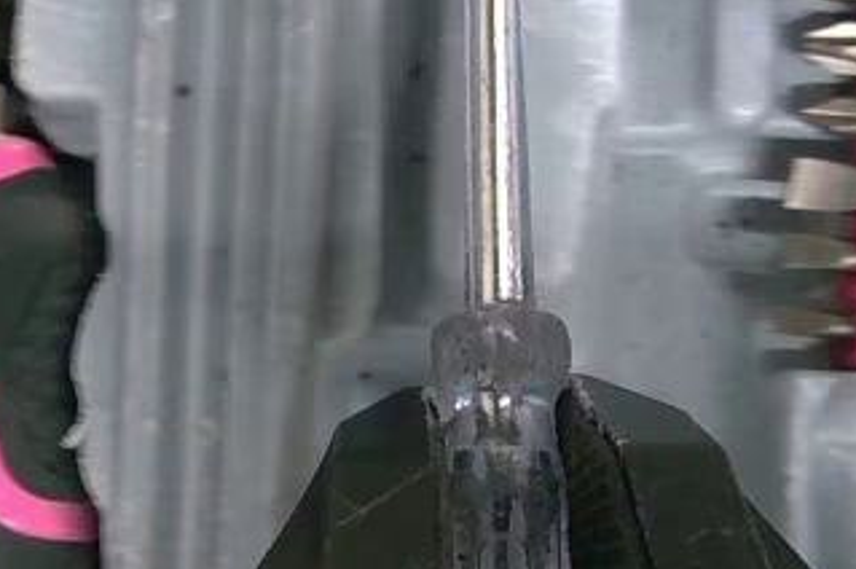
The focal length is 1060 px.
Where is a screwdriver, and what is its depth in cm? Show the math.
Pixel: (497, 352)
Edge pixels: (435, 376), (566, 372)
Size in pixels = √((566 - 435)² + (376 - 372)²) = 131 px
Real size ≈ 1.2 cm
Distance from the camera = focal length · real size / size in pixels = 1060 · 1.2 / 131 = 9.7 cm
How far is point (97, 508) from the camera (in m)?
0.11
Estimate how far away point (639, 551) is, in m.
0.07
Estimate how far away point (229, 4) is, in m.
0.11
